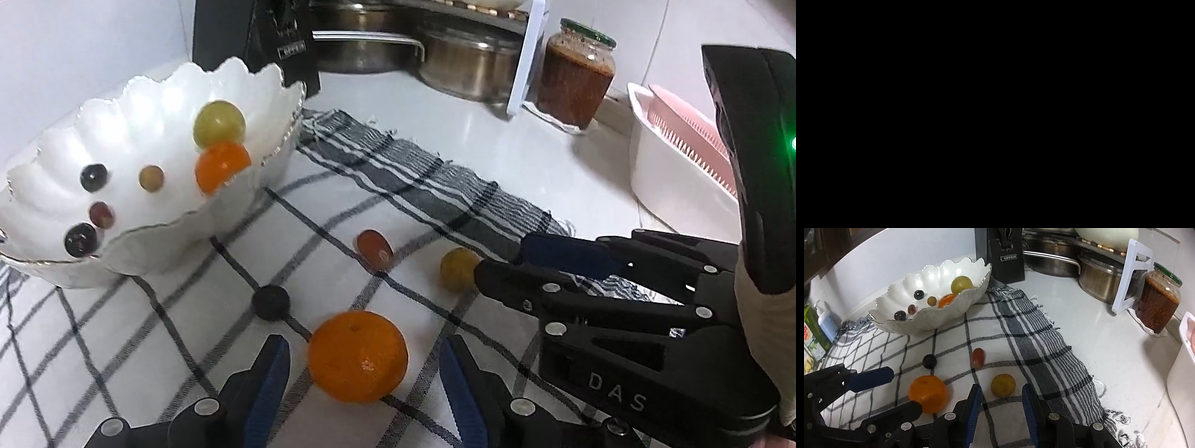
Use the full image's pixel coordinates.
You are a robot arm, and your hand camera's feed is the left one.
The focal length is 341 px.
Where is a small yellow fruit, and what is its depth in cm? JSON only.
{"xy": [458, 268], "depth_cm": 19.5}
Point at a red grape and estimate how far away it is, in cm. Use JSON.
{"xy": [374, 246], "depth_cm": 21.3}
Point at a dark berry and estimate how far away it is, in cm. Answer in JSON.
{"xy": [270, 303], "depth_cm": 18.2}
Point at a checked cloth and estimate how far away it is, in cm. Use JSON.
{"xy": [92, 378], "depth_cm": 14.9}
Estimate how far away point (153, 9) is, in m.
0.285
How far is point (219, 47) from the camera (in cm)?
30.3
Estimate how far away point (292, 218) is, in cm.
24.1
